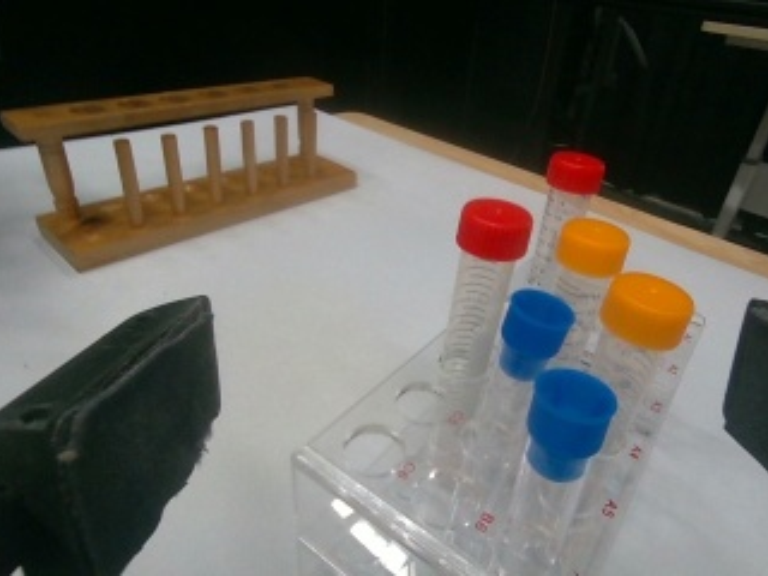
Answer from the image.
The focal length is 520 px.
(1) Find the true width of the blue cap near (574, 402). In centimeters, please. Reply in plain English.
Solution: Approximately 1.5cm.
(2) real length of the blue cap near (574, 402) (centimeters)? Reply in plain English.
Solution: 2.2cm.
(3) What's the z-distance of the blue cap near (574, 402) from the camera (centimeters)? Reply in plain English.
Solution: It's 10.2cm away.
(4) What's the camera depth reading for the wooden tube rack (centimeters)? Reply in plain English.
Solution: Around 34.7cm.
